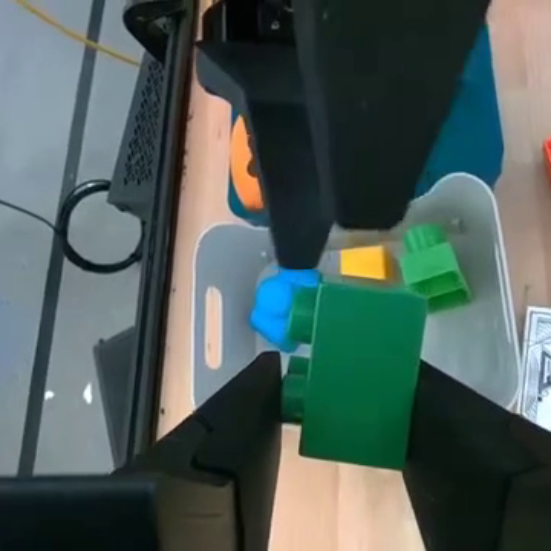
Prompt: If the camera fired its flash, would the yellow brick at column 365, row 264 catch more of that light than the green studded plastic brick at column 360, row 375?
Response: No.

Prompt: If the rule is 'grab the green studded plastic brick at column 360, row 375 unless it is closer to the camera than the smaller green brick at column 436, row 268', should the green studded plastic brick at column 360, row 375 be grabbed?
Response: No.

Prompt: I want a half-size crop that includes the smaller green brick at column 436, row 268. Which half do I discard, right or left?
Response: Left.

